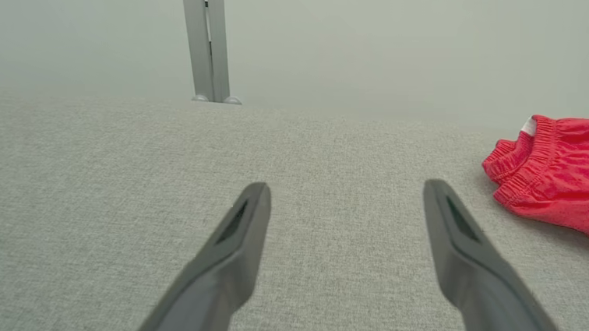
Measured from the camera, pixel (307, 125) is 0.44 m away.
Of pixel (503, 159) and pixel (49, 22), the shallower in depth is pixel (503, 159).
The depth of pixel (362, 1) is 0.71 m.
